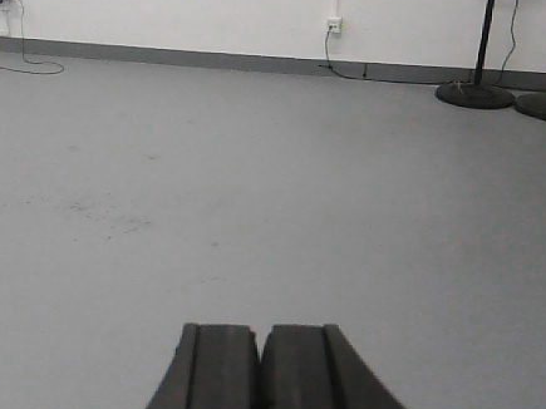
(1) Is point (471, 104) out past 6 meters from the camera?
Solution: No
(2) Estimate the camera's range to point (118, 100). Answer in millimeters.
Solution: Approx. 3155 millimeters
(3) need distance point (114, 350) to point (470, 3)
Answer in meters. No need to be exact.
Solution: Approx. 2.80 meters
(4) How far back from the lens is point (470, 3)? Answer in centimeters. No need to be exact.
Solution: Approx. 339 centimeters
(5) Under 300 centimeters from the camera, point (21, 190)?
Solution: Yes
